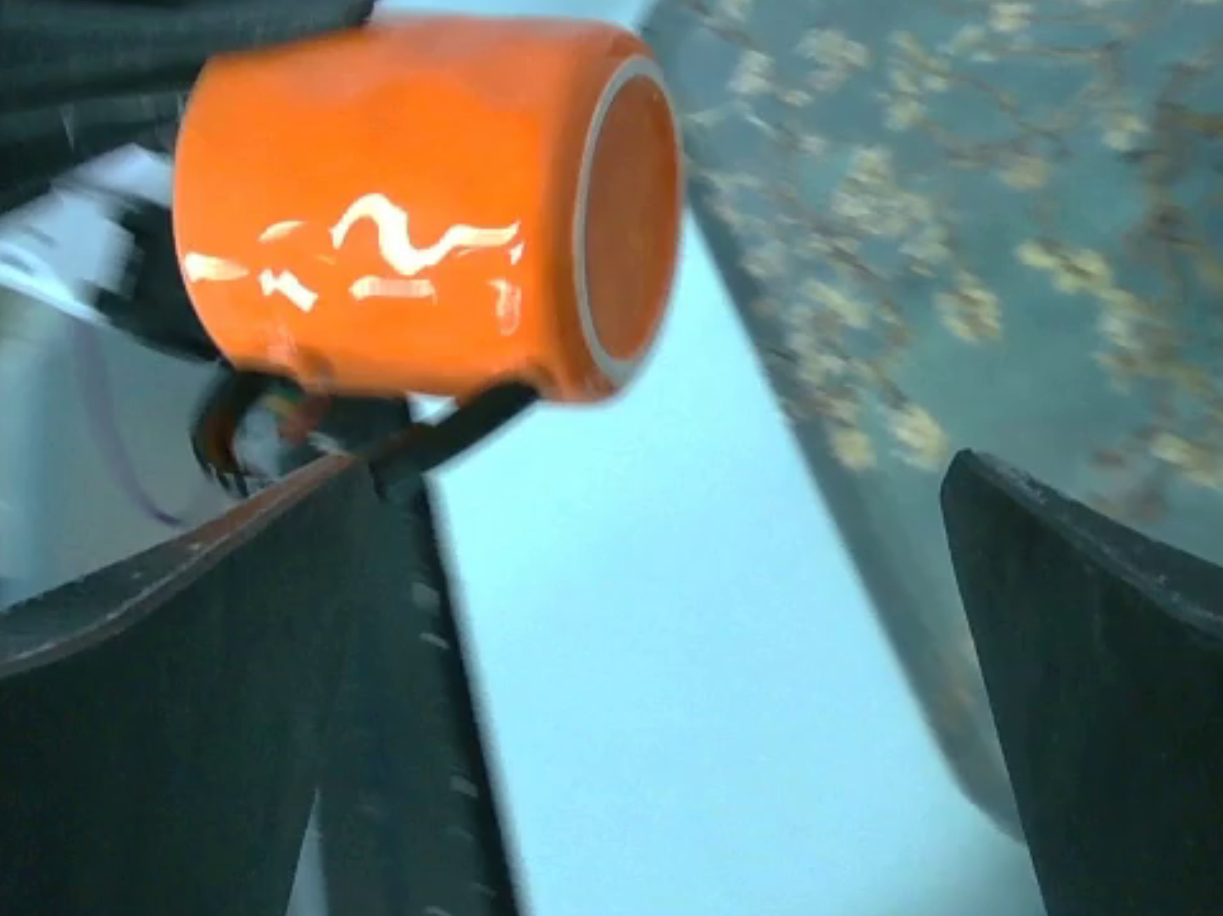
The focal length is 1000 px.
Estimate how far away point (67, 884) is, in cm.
7.4
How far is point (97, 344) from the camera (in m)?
0.89
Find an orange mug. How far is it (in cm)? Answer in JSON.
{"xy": [430, 204], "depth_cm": 18.3}
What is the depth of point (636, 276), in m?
0.22
